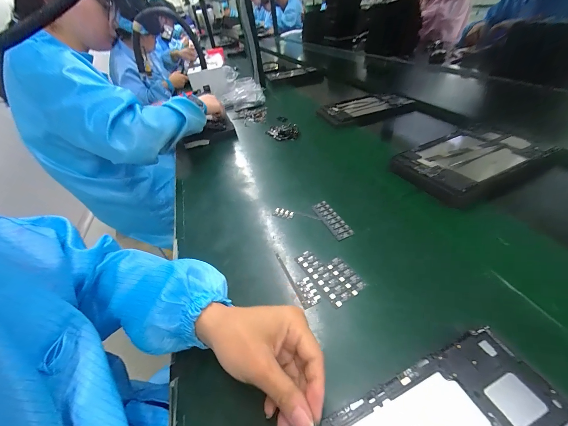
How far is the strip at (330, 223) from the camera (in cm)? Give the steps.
Edge pixels: (317, 203), (347, 238)
Actual size ≈ 7.5 cm
Size in pixels = sqrt((347 - 317)^2 + (238 - 203)^2) = 46 px
Focal length ≈ 250 px
Depth = focal length * actual size / size in pixels = 250 * 7.5 / 46 = 40.8 cm
